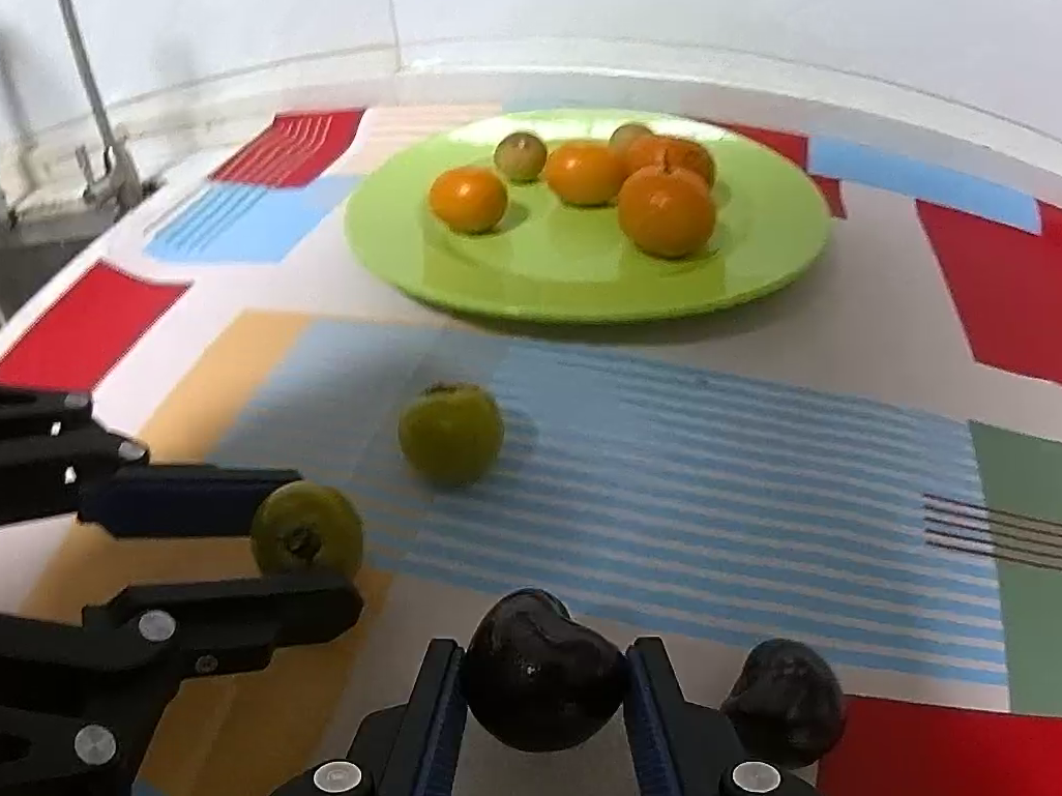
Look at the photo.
If an editor dragged the two together until they overlapped, respecting occlusion by depth, which of the green fruit at 451,434 or the dark fruit at 543,681 would stay fully visible?
the dark fruit
If a loop walks image rows from top to bottom, which of the dark fruit at 543,681 or the green fruit at 451,434 does it hit first?
the green fruit
